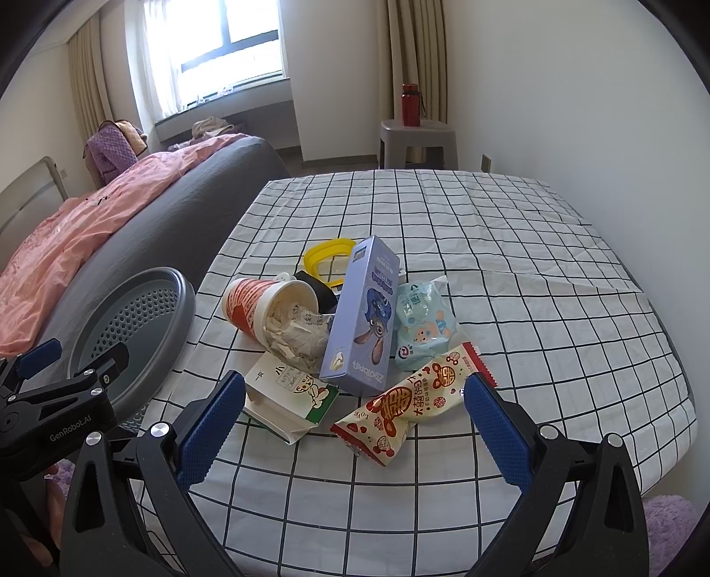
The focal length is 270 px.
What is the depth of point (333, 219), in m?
0.437
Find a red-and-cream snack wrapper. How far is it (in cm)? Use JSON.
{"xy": [376, 429], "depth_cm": 16.8}
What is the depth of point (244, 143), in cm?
94.8
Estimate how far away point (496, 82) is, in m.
0.774
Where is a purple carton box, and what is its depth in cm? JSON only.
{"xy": [356, 361], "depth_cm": 19.4}
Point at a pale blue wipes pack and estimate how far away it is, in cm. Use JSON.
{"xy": [425, 323], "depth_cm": 23.9}
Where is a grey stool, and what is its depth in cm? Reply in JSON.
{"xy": [437, 137], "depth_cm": 88.0}
